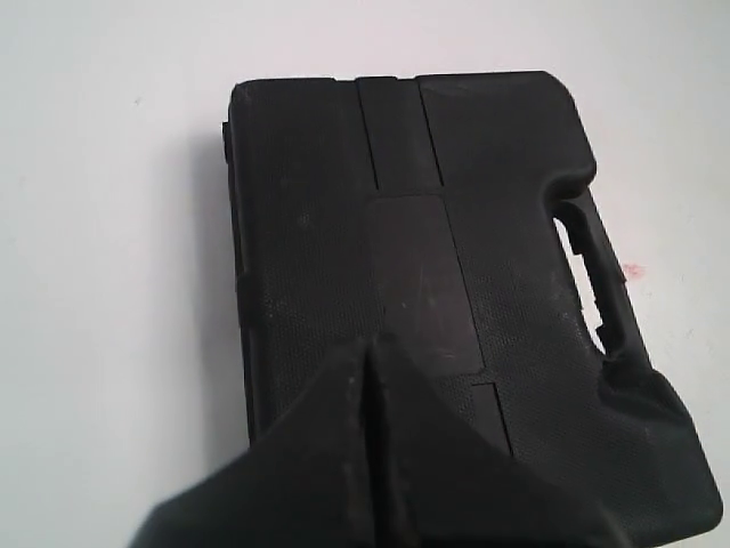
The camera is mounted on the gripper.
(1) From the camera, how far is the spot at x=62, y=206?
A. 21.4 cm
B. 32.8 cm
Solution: B
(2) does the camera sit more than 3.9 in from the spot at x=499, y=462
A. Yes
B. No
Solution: B
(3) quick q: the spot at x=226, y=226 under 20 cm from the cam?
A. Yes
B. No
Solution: B
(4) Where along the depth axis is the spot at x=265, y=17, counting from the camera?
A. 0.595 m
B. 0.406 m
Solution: B
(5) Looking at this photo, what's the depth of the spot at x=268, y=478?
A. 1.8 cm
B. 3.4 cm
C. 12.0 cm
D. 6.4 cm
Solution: D
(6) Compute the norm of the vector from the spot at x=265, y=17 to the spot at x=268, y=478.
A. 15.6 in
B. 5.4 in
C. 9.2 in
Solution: A
